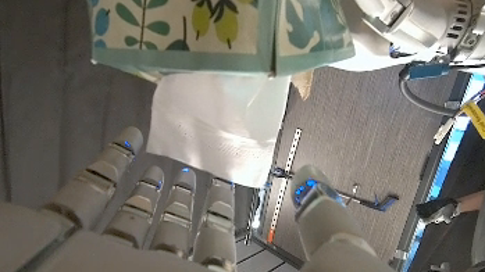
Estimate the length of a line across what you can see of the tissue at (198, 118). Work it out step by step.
Physical size ≈ 5.9 cm
Opposite edges: (151, 110), (279, 133)
Size in the image = sqrt((279 - 151)^2 + (133 - 110)^2) = 130 px
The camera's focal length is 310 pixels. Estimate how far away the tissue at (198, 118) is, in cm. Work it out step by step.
Depth = focal length * physical size / size in the image = 310 * 5.9 / 130 = 14.1 cm
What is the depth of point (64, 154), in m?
0.643
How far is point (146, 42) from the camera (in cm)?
12.9
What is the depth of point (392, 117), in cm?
178.2
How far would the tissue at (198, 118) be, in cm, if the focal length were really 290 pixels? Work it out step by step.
Depth = focal length * physical size / size in the image = 290 * 5.9 / 130 = 13.2 cm
